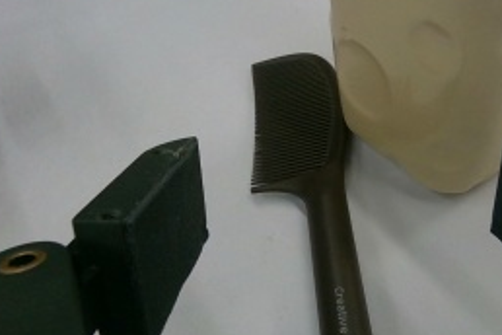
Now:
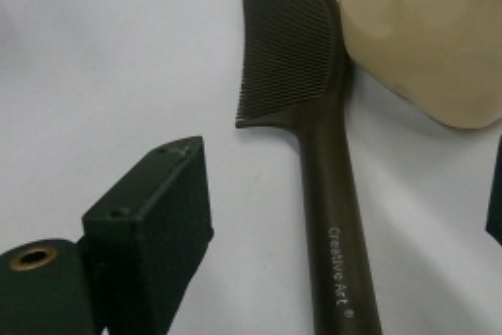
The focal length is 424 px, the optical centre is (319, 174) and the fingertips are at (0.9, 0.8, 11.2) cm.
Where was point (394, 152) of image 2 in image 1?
[389, 215]
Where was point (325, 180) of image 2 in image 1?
[331, 243]
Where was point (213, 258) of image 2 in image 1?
[234, 311]
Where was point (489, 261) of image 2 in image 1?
[472, 312]
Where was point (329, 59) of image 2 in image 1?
[330, 128]
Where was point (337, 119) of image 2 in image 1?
[339, 185]
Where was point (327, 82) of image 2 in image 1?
[330, 150]
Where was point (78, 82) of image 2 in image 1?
[108, 148]
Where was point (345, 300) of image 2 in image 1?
out of view
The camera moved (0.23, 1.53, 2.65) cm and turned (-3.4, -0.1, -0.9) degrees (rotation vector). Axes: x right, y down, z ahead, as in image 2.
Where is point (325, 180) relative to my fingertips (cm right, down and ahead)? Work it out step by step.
In image 1: (331, 243)
Lens distortion: small
Corrected for the turn = (331, 243) rotated by (3.4, 0.1, 0.9) degrees = (331, 218)
Parallax in y = 218 − 180 = 38 px
Pixels from centre = 218 − 174 = 44 px
Depth = (focal length × move down − pixels from centre × move ahead) / parallax = (424 × 1.53 − 44 × 2.65) / 38 = (648.72 − 116.6) / 38 = 532.12 / 38 = 14.0 cm
Right of the camera = (x − centre x) × depth / focal length = (325 − 319) × 14.0 / 424 = 0.2 cm
Down from the camera = (y − centre y) × depth / focal length = (180 − 174) × 14.0 / 424 = 0.2 cm
Offset = (right, down, depth) − fingertips = (0.2, 0.2, 14.0) − (0.9, 0.8, 11.2) = (-0.7, -0.6, 2.8) cm
Between the fingers? no
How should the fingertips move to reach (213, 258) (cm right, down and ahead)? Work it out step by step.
In image 1: (234, 311)
Lens distortion: small
Corrected for the turn = (234, 311) rotated by (3.4, 0.1, 0.9) degrees = (234, 282)
Parallax in y = 282 − 258 = 24 px
Pixels from centre = 282 − 174 = 108 px
Depth = (focal length × move down − pixels from centre × move ahead) / parallax = (424 × 1.53 − 108 × 2.65) / 24 = (648.72 − 286.2) / 24 = 362.52 / 24 = 15.1 cm
Right of the camera = (x − centre x) × depth / focal length = (213 − 319) × 15.1 / 424 = -3.8 cm
Down from the camera = (y − centre y) × depth / focal length = (258 − 174) × 15.1 / 424 = 3.0 cm
Offset = (right, down, depth) − fingertips = (-3.8, 3.0, 15.1) − (0.9, 0.8, 11.2) = (-4.7, 2.2, 3.9) cm
Between the fingers? no
